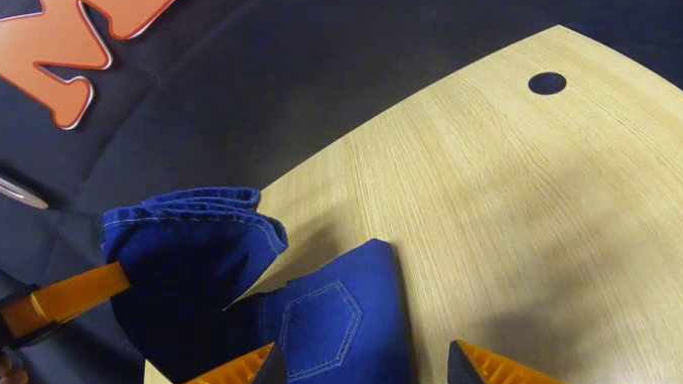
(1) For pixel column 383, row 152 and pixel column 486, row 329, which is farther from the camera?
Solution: pixel column 383, row 152
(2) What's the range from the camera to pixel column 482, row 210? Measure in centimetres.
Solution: 31.1
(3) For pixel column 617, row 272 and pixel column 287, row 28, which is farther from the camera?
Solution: pixel column 287, row 28
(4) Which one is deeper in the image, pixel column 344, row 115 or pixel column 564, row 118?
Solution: pixel column 344, row 115
